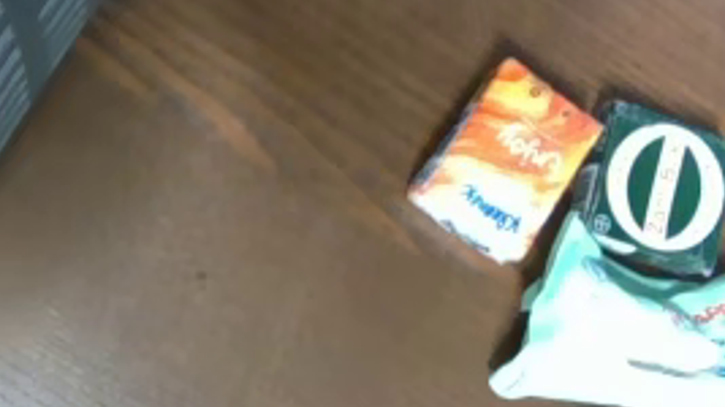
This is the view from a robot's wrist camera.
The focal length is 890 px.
Please report the distance between the lens and the spot at pixel (118, 112). (Unit: centimetres) Answer: From the viewpoint of this photo, the spot at pixel (118, 112) is 36.8 cm away.
Please report the distance between the lens and the spot at pixel (696, 156). (Unit: centimetres) Answer: From the viewpoint of this photo, the spot at pixel (696, 156) is 40.2 cm away.
Please report the distance between the lens and the spot at pixel (544, 326). (Unit: centimetres) Answer: From the viewpoint of this photo, the spot at pixel (544, 326) is 37.1 cm away.
